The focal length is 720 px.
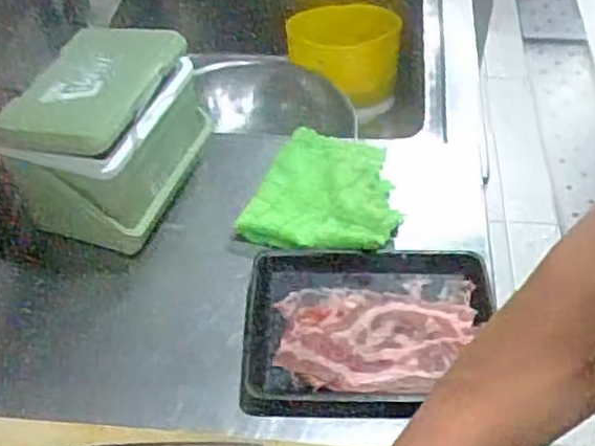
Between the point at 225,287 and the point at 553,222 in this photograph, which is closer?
the point at 225,287

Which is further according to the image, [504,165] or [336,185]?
[504,165]

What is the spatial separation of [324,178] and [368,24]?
0.58 m

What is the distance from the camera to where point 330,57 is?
4.223ft

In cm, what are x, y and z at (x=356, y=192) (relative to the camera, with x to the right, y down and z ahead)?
(6.2, -3.3, 75.6)

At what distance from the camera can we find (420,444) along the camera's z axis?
0.40 metres

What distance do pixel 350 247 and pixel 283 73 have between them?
685 millimetres

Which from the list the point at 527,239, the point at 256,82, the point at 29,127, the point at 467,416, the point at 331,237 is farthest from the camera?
the point at 527,239

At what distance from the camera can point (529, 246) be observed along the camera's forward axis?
1.74 metres

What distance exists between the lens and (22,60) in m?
1.04

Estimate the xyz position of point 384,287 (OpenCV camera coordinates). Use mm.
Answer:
(83, 61, 681)

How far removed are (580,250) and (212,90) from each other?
3.258ft

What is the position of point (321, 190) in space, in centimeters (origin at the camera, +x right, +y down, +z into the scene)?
(2.5, -3.5, 76.1)

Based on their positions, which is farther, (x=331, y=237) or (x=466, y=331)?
(x=331, y=237)

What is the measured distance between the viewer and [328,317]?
0.66 metres

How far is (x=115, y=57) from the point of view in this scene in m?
0.69

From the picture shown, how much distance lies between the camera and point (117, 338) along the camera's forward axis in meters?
0.70

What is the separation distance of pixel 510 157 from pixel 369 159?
4.000 ft

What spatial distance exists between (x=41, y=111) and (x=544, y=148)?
61.10 inches

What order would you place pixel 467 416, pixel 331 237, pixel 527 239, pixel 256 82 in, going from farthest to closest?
pixel 527 239 → pixel 256 82 → pixel 331 237 → pixel 467 416

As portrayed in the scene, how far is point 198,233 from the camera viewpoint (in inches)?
29.41

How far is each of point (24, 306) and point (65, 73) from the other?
22.7 centimetres

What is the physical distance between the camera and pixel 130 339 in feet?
2.31
